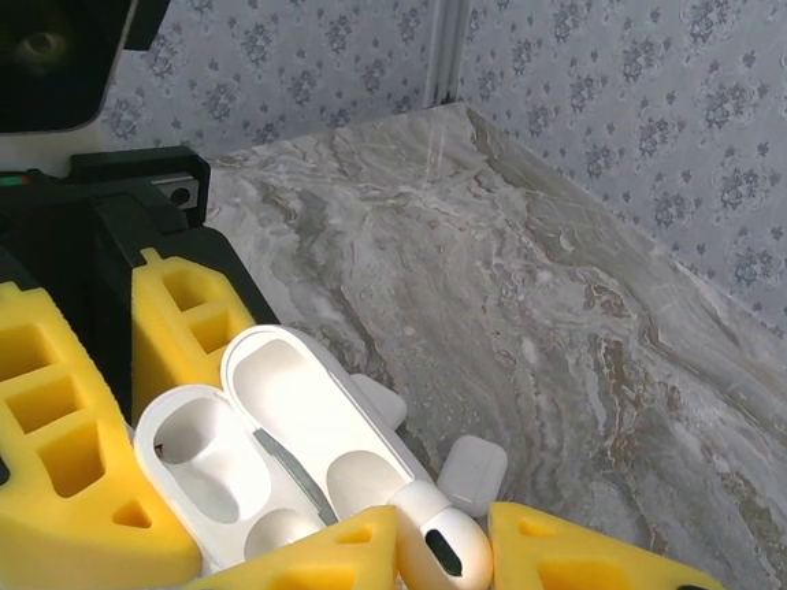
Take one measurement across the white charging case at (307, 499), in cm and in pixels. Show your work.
True size ≈ 4.3 cm
Endpoints: (207, 565), (400, 439)
Size in pixels = √((400 − 207)² + (565 − 439)²) = 230 px
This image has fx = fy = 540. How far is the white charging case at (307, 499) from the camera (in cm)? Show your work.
Depth = focal length × true size ÷ size in pixels = 540 × 4.3 ÷ 230 = 10.1 cm
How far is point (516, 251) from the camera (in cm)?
60.4
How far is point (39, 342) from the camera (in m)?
0.102
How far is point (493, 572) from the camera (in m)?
0.082
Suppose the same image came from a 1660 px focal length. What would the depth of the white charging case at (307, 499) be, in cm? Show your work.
Depth = focal length × true size ÷ size in pixels = 1660 × 4.3 ÷ 230 = 31.0 cm
